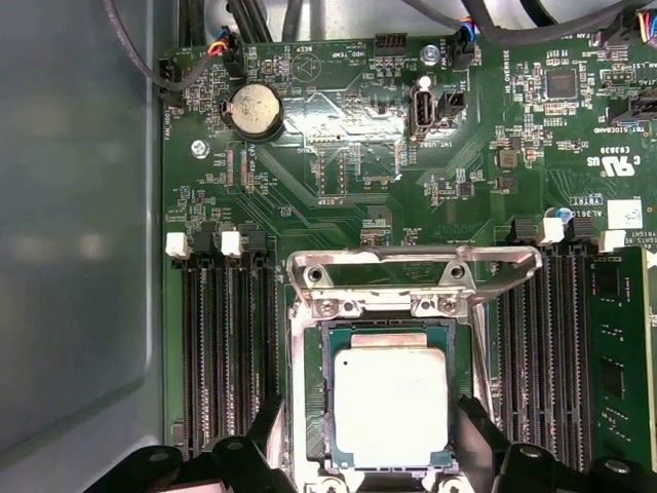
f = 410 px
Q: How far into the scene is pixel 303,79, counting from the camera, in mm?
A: The distance from the camera to pixel 303,79 is 165 millimeters.
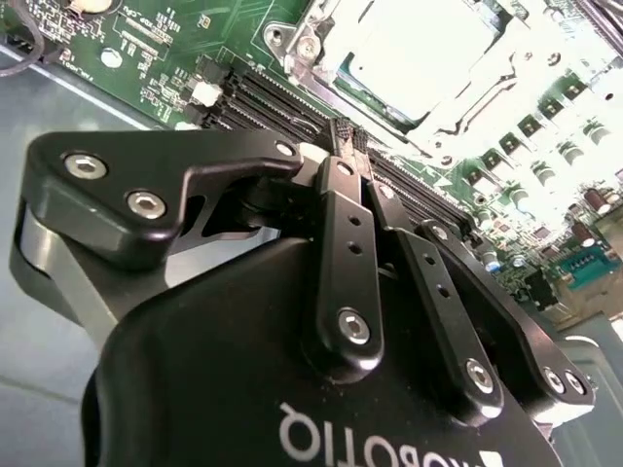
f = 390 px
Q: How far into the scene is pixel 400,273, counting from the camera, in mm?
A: The distance from the camera to pixel 400,273 is 104 millimeters.
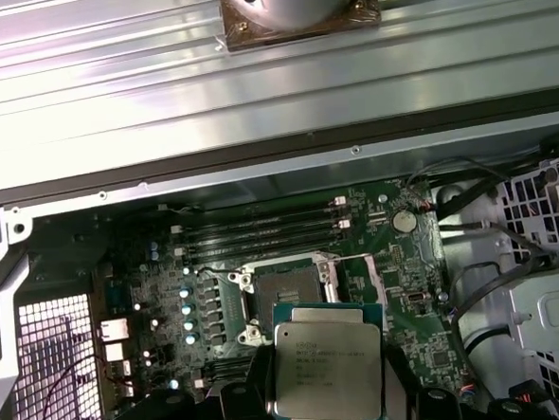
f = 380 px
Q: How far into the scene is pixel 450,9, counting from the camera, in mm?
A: The distance from the camera to pixel 450,9 is 377 millimeters.
